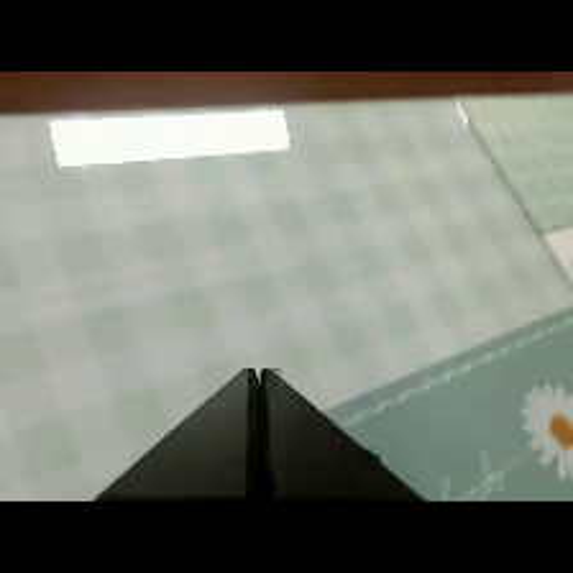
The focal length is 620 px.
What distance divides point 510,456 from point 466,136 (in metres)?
0.47

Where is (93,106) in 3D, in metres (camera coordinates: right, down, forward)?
(-0.176, -0.193, 0.623)

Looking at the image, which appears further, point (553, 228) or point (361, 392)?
point (553, 228)

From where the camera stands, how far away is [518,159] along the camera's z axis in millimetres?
930

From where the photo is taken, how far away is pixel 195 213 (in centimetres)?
62.2

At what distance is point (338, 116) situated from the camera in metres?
0.79

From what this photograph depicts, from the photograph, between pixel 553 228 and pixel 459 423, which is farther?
pixel 553 228

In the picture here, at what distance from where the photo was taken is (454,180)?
0.84m

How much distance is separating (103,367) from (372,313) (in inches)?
11.85

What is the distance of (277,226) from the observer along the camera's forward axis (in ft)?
2.18

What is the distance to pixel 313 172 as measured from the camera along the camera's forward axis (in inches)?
28.49

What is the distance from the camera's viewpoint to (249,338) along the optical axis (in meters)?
0.59

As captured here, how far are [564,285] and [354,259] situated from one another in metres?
0.35

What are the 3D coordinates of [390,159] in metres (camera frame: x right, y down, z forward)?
(0.159, -0.177, 0.797)

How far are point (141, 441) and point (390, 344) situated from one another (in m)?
0.29

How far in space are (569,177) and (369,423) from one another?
24.07 inches

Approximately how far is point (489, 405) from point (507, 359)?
0.250ft

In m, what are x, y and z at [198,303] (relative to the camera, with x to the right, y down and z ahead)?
(-0.065, 0.006, 0.579)

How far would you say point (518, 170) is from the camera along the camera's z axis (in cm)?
91.9

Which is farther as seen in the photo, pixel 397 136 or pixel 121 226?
pixel 397 136

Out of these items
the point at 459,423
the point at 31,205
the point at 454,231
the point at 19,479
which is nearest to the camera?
the point at 19,479

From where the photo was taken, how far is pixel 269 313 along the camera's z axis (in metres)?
0.61

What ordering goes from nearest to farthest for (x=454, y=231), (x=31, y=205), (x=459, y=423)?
(x=31, y=205) < (x=459, y=423) < (x=454, y=231)
